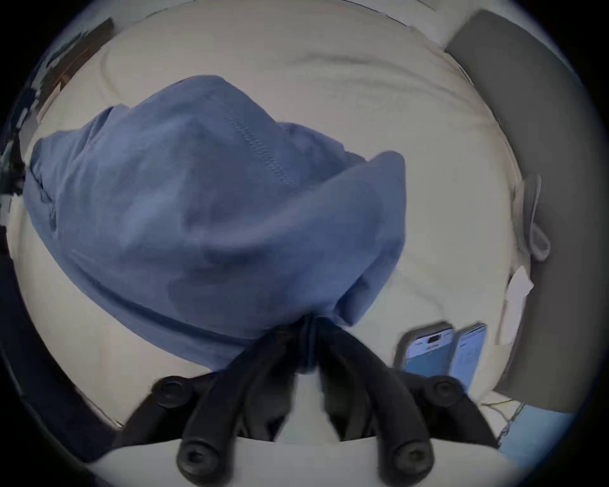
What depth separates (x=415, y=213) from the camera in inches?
5.24

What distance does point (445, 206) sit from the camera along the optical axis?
5.56 inches

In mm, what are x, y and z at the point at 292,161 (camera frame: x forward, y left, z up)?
(110, 8, 53)

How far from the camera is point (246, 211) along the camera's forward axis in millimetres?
105

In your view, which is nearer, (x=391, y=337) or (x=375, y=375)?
(x=375, y=375)

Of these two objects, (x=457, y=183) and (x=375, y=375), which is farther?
(x=457, y=183)

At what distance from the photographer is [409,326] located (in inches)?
4.96

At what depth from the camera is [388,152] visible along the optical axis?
13.3 centimetres

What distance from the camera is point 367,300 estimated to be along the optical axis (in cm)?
11.8

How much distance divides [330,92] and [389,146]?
77mm

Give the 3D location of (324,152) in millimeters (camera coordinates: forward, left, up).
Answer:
(121, -14, 67)

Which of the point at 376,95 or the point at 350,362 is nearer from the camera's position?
the point at 350,362

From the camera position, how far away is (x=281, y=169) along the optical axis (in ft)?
0.352

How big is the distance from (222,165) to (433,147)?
0.206 metres

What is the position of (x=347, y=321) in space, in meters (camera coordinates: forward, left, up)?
(0.116, -0.030, -0.054)

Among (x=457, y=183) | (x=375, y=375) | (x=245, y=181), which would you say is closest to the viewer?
(x=375, y=375)

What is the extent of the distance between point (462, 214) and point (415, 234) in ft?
0.281

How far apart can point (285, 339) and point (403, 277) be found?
0.330 ft

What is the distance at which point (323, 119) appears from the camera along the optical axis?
12.6 cm

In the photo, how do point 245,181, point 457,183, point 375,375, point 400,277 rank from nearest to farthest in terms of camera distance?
point 375,375 < point 245,181 < point 400,277 < point 457,183

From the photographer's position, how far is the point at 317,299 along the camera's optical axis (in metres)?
0.106

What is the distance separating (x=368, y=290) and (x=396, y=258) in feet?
0.112

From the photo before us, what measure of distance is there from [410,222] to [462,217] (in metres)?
0.087
